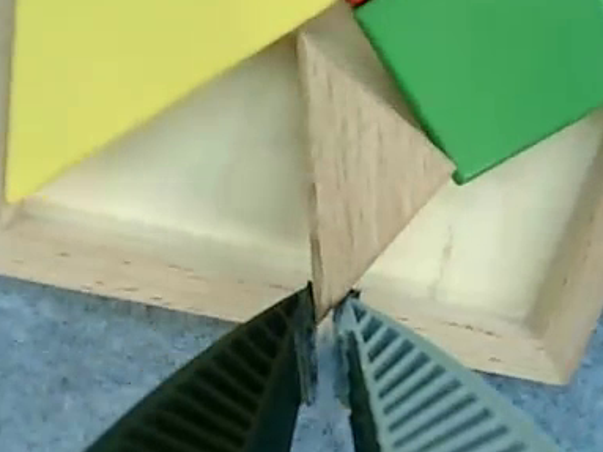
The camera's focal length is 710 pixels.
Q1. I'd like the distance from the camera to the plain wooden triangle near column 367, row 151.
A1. 4.7 inches

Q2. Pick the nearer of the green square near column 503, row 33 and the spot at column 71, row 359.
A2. The green square near column 503, row 33

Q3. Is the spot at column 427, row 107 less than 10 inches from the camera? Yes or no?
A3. Yes

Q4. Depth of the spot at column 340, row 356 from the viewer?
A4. 4.5 inches

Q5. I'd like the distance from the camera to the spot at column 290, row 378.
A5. 4.5 inches

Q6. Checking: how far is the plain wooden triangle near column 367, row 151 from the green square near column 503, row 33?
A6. 1.1 inches

